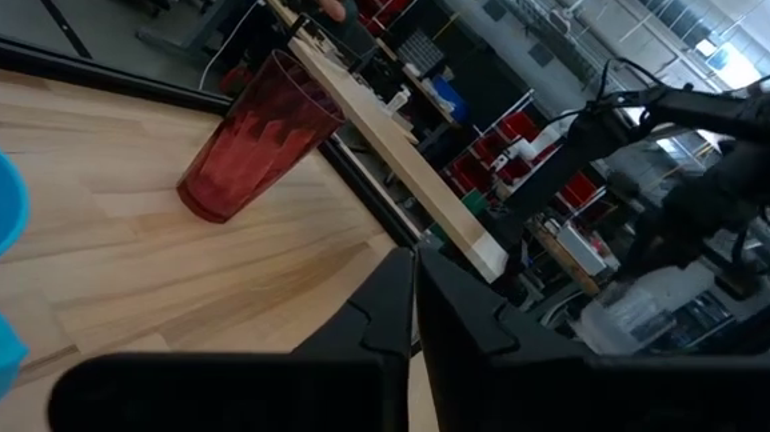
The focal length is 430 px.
[request] What's the real length of the red tumbler located at x=284, y=116, longest dimension? I need it in millimeters.
[reply] 170mm or so.
[request] Would you mind estimating how wide the red tumbler located at x=284, y=116 is? I need it in millimeters.
[reply] 71mm
